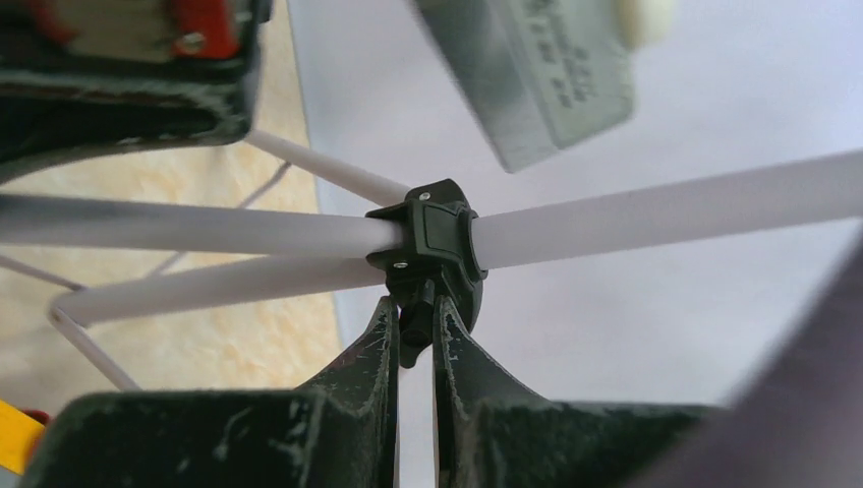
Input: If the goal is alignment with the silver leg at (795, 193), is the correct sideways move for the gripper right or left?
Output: Right.
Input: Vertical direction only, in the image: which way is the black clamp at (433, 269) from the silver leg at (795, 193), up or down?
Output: Down.
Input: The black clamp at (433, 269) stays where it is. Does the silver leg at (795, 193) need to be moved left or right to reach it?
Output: Left.
